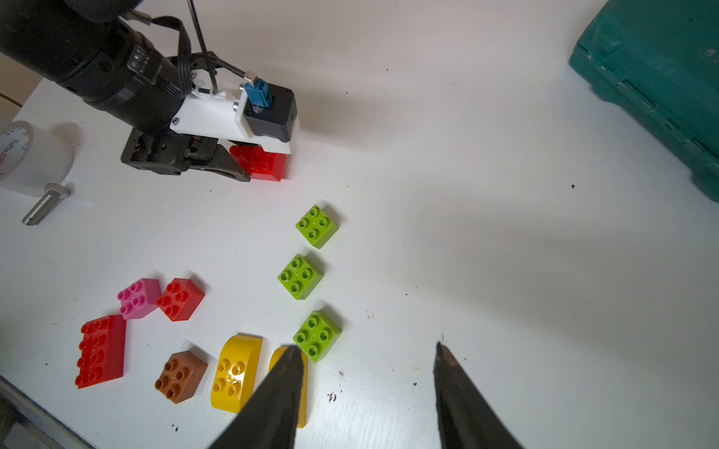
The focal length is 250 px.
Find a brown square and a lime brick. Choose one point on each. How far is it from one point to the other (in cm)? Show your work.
Brown square: at (183, 371), depth ≈ 24.9 cm
Lime brick: at (315, 225), depth ≈ 27.3 cm
Difference across the image ≈ 18.6 cm
Depth difference = 27.3 - 24.9 = 2.4 cm
Straight-line distance = √(difference across the image² + depth difference²) = √(18.6² + 2.4²) = 18.8 cm
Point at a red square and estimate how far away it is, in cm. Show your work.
Position in the image: (181, 298)
Opposite edges: (165, 289), (194, 309)
Size in pixels = √((194 - 165)² + (309 - 289)²) = 35 px
Real size ≈ 3.8 cm
Distance = focal length · real size / size in pixels = 250 · 3.8 / 35 = 27.1 cm
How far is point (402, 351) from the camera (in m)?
0.237
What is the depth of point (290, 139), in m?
0.232
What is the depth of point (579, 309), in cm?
22.2
